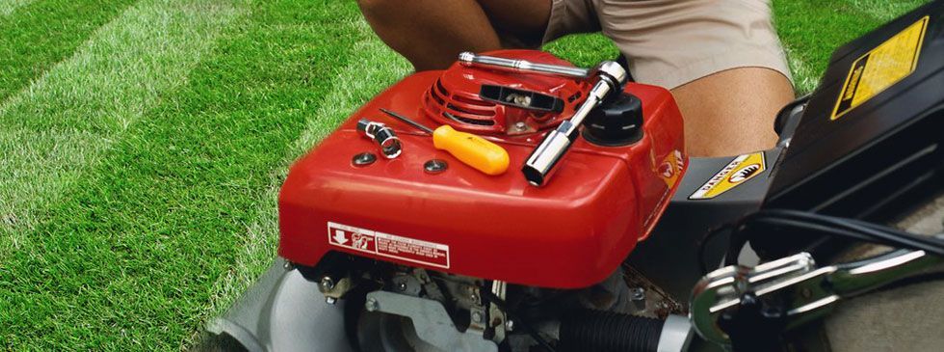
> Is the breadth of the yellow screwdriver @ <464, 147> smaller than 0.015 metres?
No.
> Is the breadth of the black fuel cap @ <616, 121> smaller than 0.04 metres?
No.
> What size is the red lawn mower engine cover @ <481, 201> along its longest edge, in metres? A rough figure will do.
0.4 metres.
